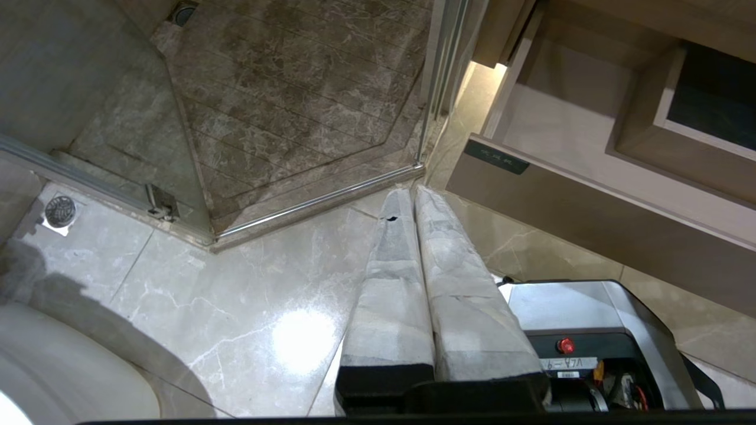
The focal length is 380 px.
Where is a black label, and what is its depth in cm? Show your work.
Location: (486, 154)
Endpoints: (466, 145), (525, 169)
Span in the image = √((525 - 466)² + (169 - 145)²) = 64 px
Actual span ≈ 9.3 cm
Depth = focal length · actual span / span in the image = 380 · 9.3 / 64 = 55.2 cm
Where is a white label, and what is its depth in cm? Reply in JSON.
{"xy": [565, 363], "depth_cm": 67.1}
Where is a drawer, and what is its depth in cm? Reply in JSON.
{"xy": [652, 220], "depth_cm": 53.3}
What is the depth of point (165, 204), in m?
0.684
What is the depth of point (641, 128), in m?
0.671
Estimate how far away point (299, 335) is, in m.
0.885
